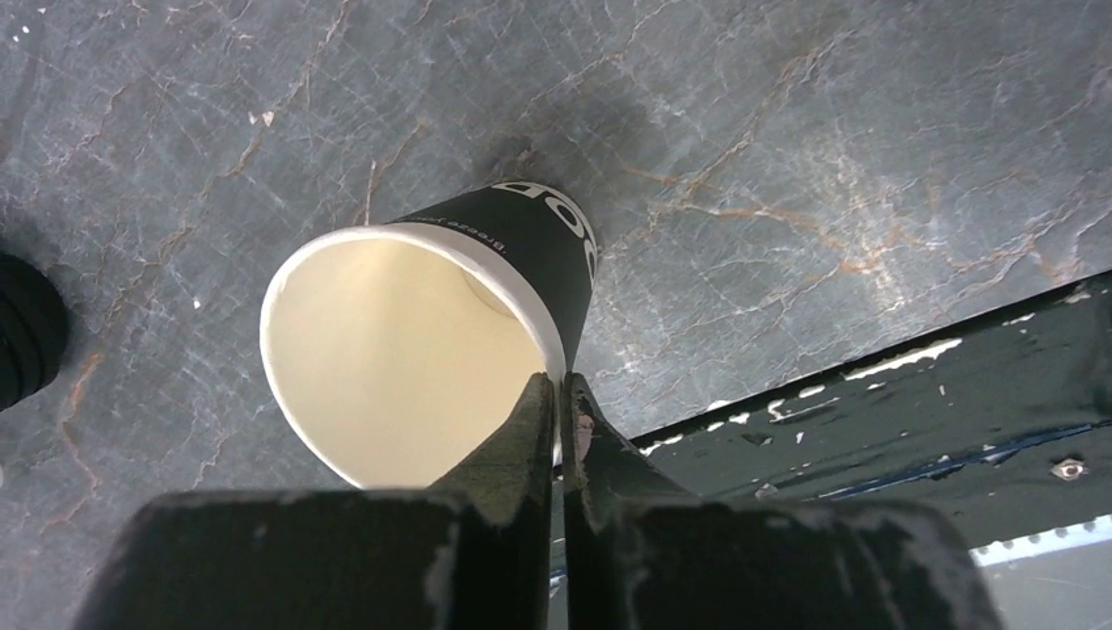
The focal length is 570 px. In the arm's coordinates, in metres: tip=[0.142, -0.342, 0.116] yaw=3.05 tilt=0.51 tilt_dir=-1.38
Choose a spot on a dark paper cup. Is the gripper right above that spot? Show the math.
Dark paper cup: at (426, 307)
Spot straight below the gripper: (591, 285)
Offset right in the image ≈ -0.054 m
Offset up in the image ≈ 0.003 m
Image right, in the arm's axes = (cos(yaw), sin(yaw)) = (cos(3.05), sin(3.05)) = (-0.996, 0.091)
Image up, in the arm's axes = (-sin(yaw), cos(yaw)) = (-0.091, -0.996)
Move = offset right · image right + offset up · image up = -0.054 · (-0.996, 0.091) + 0.003 · (-0.091, -0.996) = (0.054, -0.008) m
Target = tip + move = (0.142, -0.342) + (0.054, -0.008) = (0.196, -0.350) m
Length of the move = √(0.054² + (-0.008)²) = 0.055 m
Lined up (within 0.02 m)? 0.055 ≥ 0.02, so no
